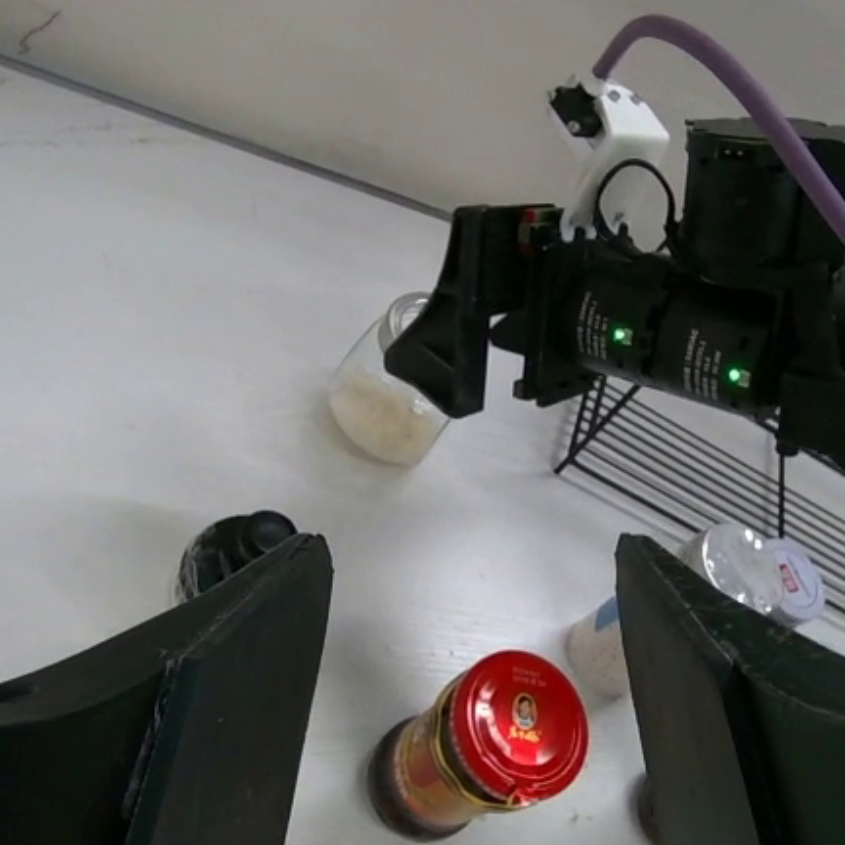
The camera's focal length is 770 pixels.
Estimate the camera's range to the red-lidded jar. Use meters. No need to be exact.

About 0.32 meters.

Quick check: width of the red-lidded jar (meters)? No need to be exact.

About 0.06 meters.

